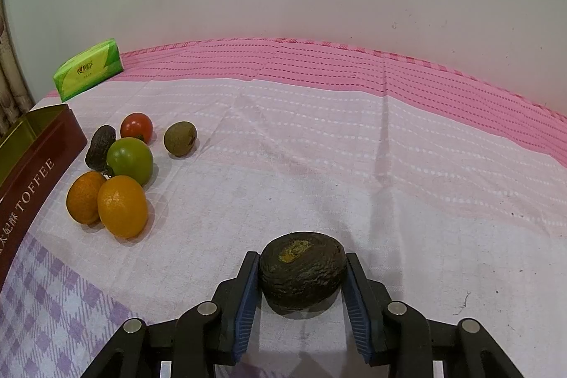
Any idea how wide the dark avocado at (302, 267) is? Around 3.6 centimetres, I'd say.
Check which of the green tissue pack at (99, 63) and the dark avocado at (302, 267) is farther from the camera. The green tissue pack is further.
For the log: distance between the dark avocado at (302, 267) and the small red tomato at (136, 124)? ~17.6 centimetres
So how far is the green tomato at (129, 156) from the green tissue pack at (99, 63)? Estimated: 33.3 centimetres.
